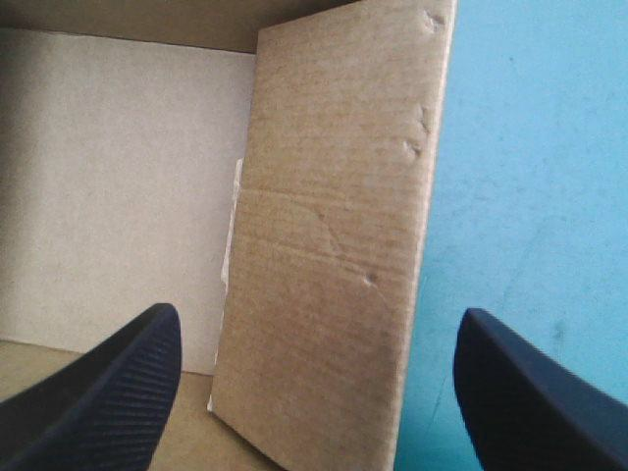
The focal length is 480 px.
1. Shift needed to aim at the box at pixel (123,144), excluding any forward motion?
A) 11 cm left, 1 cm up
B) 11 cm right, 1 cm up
A
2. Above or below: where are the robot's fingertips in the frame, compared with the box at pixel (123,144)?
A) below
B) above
A
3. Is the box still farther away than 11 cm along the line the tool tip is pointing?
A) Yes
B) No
A
